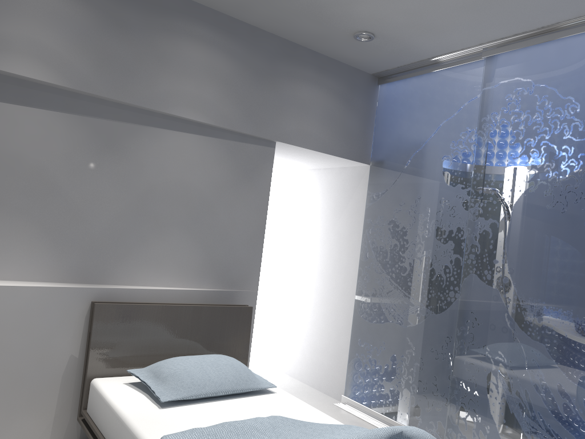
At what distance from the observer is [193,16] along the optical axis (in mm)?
3259

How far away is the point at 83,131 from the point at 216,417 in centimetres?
177

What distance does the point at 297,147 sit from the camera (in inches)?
152

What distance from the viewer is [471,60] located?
139 inches

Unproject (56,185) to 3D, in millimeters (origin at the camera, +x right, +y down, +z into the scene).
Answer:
(-1345, -194, 2884)

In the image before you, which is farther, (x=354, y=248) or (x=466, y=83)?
(x=354, y=248)

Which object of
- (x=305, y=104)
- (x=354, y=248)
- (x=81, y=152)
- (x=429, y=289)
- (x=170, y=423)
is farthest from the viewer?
(x=354, y=248)

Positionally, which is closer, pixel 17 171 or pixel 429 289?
pixel 17 171

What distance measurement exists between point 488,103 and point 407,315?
5.22 feet

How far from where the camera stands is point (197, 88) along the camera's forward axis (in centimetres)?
330

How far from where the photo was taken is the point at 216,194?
11.4 feet

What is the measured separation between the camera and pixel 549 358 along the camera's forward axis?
112 inches

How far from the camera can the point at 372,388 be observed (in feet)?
12.9

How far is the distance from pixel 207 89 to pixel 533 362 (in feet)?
8.54

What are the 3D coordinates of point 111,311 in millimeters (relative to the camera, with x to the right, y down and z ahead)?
(-1026, 523, 2874)

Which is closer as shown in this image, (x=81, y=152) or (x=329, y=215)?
(x=81, y=152)

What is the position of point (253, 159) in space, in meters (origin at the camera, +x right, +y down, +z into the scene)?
(-0.28, -0.43, 3.62)

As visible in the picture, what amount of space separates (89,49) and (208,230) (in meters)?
1.32

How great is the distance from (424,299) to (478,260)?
530mm

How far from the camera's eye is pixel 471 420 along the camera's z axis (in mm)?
3189

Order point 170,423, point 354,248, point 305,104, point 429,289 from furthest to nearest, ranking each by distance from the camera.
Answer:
point 354,248 > point 305,104 > point 429,289 > point 170,423

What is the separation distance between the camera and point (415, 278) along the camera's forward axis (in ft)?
12.2

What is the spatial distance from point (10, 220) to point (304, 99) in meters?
2.15
